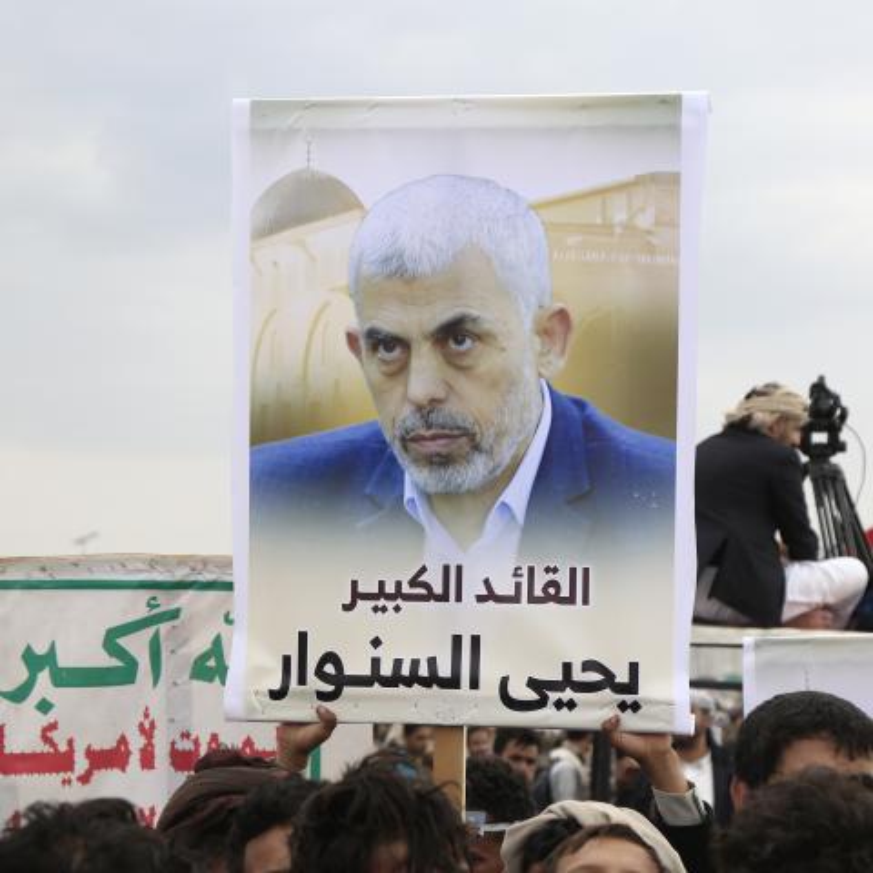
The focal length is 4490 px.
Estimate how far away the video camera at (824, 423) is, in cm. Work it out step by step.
Edge pixels: (823, 375), (818, 461)
Real size ~ 34.9 cm
Apparent size = sqrt((823 - 818)**2 + (461 - 375)**2) = 86 px
Depth = focal length * real size / apparent size = 4490 * 34.9 / 86 = 1822.1 cm
